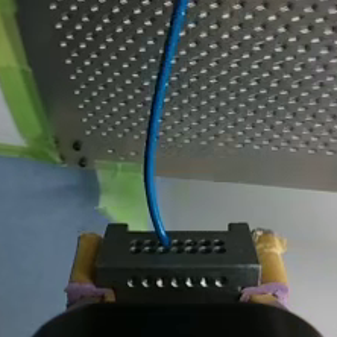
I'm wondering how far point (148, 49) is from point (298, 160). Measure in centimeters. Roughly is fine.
From point (298, 160) to point (148, 49) it is 21 centimetres.
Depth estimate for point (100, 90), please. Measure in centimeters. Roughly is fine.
From where the picture was taken, point (100, 90) is about 48 centimetres away.
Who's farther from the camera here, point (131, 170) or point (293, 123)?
As for point (131, 170) and point (293, 123), the farther away is point (131, 170).
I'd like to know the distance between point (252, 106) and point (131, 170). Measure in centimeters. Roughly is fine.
From point (252, 106) to point (131, 170) it is 18 centimetres.
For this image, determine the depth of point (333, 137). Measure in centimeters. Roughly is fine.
The depth at point (333, 137) is 47 centimetres.
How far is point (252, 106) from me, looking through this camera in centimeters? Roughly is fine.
Point (252, 106) has a depth from the camera of 47 centimetres.
